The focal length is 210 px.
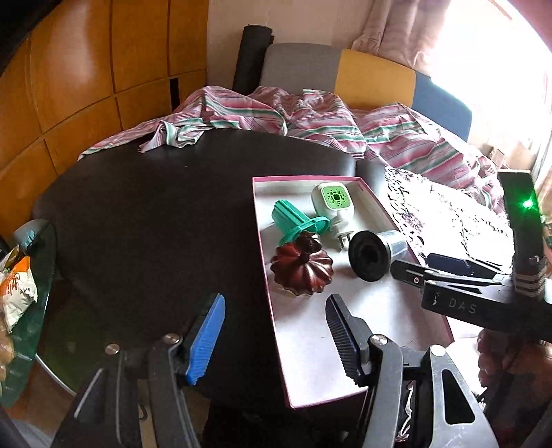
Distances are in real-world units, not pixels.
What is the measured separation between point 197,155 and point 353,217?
1.174ft

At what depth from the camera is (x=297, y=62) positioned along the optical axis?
2.722ft

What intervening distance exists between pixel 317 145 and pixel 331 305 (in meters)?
0.503

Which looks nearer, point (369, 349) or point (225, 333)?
point (369, 349)

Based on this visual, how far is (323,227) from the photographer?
270mm

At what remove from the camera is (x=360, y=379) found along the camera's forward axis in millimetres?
58

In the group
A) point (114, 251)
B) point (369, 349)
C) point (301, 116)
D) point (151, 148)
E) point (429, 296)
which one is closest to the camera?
point (369, 349)

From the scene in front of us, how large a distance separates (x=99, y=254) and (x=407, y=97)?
3.956 feet

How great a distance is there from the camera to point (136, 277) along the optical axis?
21.8 cm

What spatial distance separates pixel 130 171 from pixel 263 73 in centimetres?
87.3

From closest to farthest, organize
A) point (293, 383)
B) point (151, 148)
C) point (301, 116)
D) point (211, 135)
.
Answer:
1. point (293, 383)
2. point (151, 148)
3. point (211, 135)
4. point (301, 116)

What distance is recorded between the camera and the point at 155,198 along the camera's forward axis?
0.328 meters

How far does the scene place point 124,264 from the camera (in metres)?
0.229

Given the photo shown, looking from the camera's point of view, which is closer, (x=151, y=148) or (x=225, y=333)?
(x=225, y=333)

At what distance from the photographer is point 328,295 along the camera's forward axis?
8.54 inches

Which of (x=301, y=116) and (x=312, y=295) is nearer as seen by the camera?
(x=312, y=295)

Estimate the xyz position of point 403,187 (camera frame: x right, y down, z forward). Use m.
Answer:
(0.289, -0.087, 0.416)

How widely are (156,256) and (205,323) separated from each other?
7.92 inches

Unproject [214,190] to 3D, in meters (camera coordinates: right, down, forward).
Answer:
(-0.105, -0.058, 0.350)

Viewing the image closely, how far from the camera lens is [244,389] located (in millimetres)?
146

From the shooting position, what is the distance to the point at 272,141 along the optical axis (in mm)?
520

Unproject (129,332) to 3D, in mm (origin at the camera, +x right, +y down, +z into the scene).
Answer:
(-159, 114, 167)

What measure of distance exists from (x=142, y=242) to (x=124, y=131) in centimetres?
66.7
